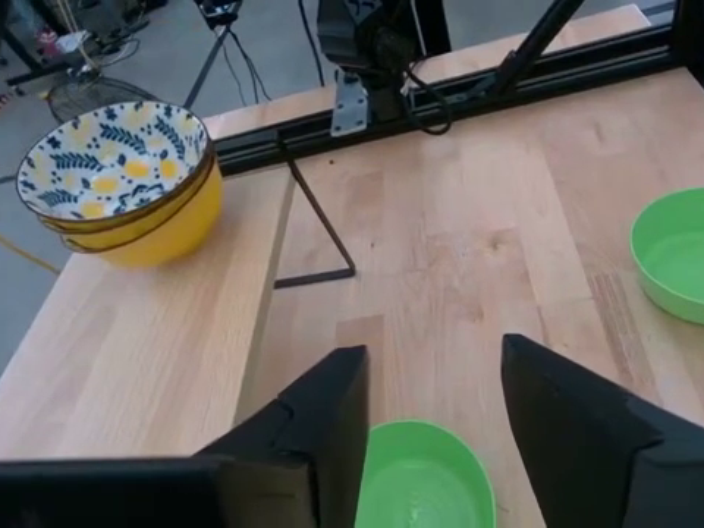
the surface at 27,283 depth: 2.2 m
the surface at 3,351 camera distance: 1.9 m
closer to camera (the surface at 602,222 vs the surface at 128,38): the surface at 602,222
